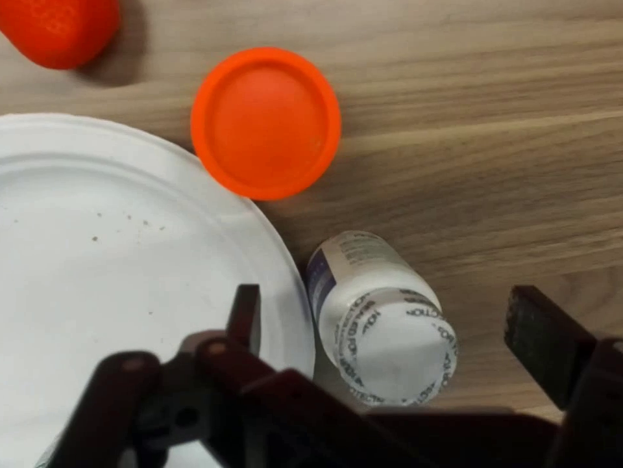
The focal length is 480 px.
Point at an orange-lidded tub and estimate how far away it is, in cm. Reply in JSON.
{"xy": [266, 124], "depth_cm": 16.4}
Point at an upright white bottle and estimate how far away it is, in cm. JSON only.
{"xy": [385, 318], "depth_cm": 15.1}
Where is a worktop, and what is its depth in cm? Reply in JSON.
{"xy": [527, 142], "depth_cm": 22.6}
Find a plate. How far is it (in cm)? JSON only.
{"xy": [41, 272], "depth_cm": 22.2}
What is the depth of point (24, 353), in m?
0.233
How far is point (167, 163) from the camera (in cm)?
19.7
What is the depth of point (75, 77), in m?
0.205
